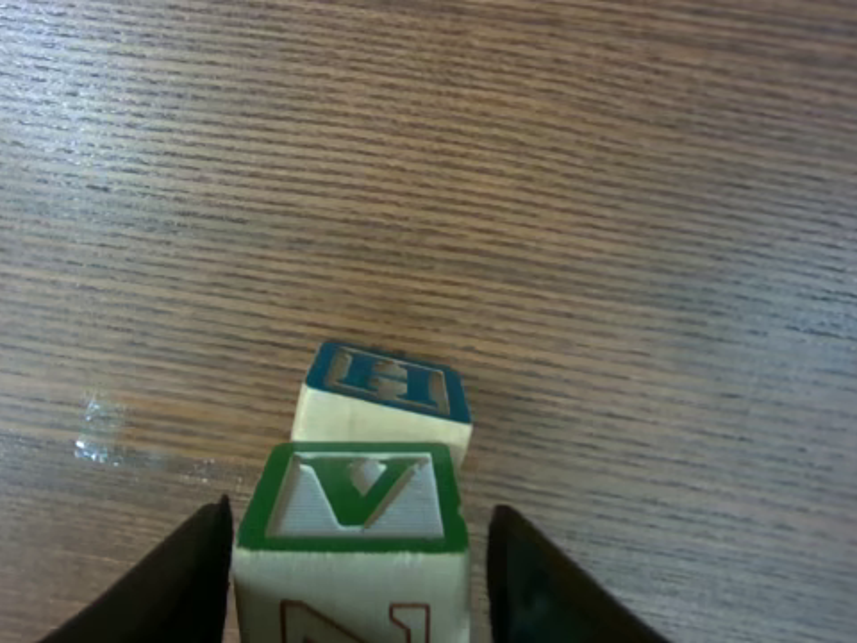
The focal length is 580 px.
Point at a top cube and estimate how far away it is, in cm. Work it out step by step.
Position in the image: (377, 395)
Endpoints: (302, 389), (470, 414)
Apparent size = sqrt((470 - 302)**2 + (414 - 389)**2) = 170 px
Actual size ~ 2.9 cm
Distance from the camera = focal length * actual size / apparent size = 580 * 2.9 / 170 = 9.9 cm
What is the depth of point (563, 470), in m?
0.13
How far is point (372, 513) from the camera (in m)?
0.08
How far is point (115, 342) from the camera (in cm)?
12.8
